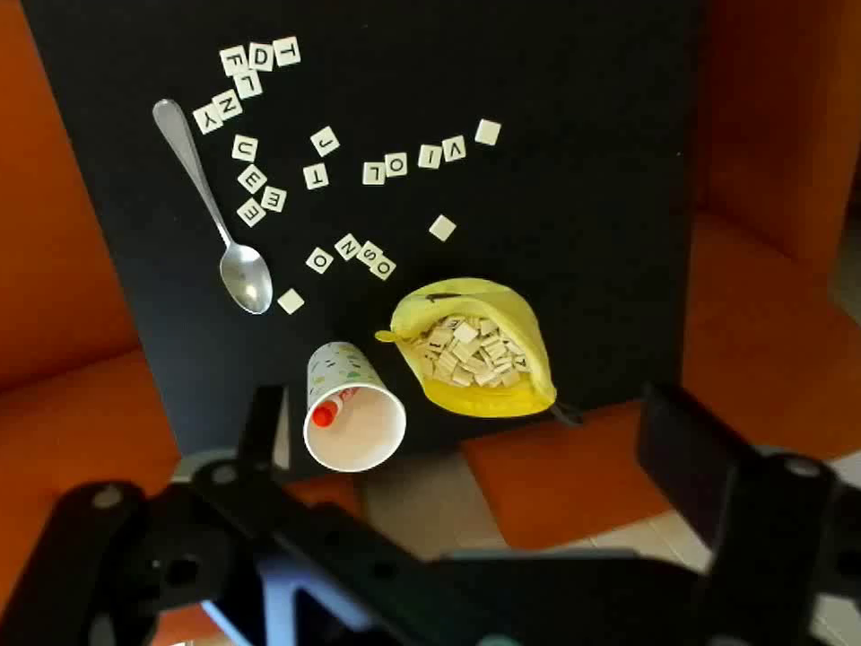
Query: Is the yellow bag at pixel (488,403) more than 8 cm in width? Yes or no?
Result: Yes.
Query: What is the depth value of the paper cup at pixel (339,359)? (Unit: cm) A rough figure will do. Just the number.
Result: 61
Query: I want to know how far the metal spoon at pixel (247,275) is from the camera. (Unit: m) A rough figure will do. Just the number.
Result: 0.59
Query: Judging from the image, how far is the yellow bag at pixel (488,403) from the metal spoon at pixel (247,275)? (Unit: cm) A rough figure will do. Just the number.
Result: 27
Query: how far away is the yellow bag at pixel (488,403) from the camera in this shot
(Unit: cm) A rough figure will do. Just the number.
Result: 66
